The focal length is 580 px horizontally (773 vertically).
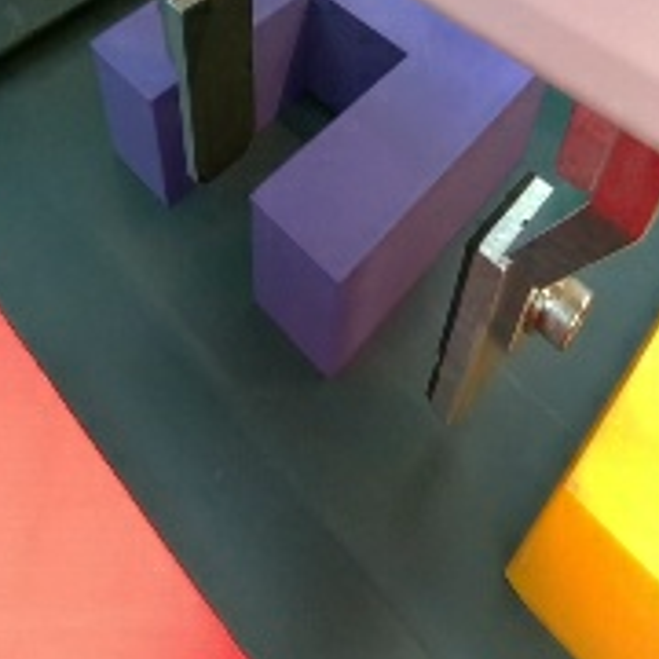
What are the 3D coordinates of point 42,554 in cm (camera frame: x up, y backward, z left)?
(-2.3, -7.3, 3.8)

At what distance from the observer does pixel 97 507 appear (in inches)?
3.02

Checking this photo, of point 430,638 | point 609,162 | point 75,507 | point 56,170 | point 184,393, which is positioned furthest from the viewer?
point 56,170

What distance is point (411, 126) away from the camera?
15.8cm

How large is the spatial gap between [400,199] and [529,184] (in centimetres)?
3.4

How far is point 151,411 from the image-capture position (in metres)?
0.15

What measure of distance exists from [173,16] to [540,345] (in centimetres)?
12.1

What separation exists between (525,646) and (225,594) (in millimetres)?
67

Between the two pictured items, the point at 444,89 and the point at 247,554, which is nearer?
the point at 247,554

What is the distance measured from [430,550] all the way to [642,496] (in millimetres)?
47

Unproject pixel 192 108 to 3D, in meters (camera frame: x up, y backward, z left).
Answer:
(0.047, -0.163, 0.039)

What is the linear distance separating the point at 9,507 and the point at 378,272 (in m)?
0.10

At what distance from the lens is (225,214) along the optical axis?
0.18 metres

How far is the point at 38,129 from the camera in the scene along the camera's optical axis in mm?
193

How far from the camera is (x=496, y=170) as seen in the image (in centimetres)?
18.5

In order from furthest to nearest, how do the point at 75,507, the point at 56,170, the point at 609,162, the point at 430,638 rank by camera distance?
the point at 56,170, the point at 430,638, the point at 609,162, the point at 75,507

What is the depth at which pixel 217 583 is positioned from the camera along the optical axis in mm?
127

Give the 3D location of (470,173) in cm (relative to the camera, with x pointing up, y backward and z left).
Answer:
(3.3, -16.8, -4.0)

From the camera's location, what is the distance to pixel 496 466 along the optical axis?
146 millimetres

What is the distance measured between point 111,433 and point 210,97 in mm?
77

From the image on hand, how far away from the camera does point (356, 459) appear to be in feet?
0.47

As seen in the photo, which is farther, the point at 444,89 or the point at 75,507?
the point at 444,89

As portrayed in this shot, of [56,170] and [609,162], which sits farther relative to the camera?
[56,170]
